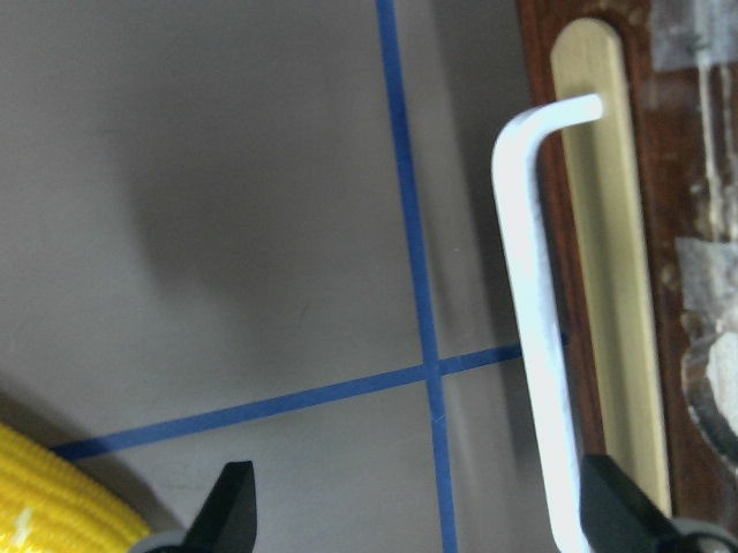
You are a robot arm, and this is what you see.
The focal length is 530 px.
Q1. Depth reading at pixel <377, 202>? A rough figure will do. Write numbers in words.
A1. Twenty-nine centimetres.

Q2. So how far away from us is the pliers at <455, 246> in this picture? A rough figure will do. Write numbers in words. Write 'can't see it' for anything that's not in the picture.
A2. can't see it

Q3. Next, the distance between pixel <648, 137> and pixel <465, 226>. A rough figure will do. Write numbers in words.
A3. Sixteen centimetres.

